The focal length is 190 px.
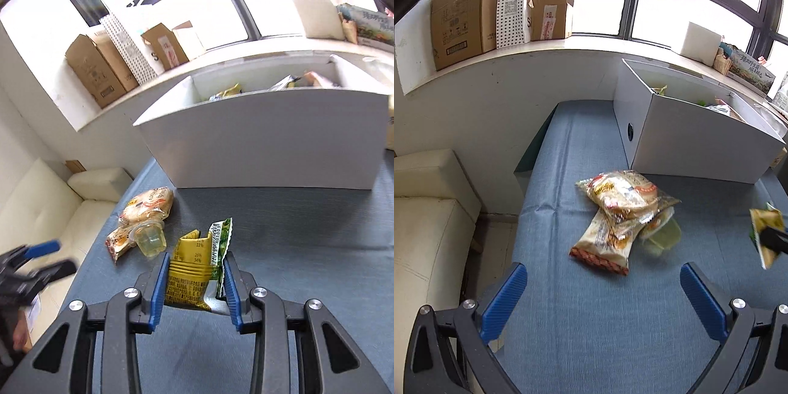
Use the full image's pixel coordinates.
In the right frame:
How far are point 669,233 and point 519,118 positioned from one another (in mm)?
442

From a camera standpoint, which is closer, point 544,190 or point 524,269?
point 524,269

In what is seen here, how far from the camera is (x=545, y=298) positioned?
6.05 inches

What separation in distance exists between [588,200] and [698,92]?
0.354 meters

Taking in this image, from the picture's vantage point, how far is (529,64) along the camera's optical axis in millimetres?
317

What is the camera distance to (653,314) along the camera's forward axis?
147mm

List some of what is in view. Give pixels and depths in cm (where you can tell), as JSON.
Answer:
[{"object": "cream sofa", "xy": [411, 231]}, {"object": "white divided box", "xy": [696, 142], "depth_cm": 20.8}, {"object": "clear jelly cup", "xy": [664, 238]}, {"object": "table", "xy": [609, 328], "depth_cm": 14.0}]

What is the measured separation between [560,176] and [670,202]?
14.3 cm

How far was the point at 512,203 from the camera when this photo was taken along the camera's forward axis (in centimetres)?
73.8

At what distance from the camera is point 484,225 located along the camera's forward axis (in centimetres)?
82.5

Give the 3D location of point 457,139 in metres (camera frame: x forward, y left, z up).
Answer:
(0.460, 0.423, 0.189)

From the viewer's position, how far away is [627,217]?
178 mm

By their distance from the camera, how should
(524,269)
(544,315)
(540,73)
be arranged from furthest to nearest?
(540,73) > (544,315) > (524,269)

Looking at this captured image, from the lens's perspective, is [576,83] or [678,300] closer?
[678,300]

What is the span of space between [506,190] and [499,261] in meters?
0.336

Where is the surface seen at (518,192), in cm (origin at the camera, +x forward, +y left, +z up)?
(67.7, 27.8, 2.1)

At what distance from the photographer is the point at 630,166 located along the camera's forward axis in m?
0.253

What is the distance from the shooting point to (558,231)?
19.8cm
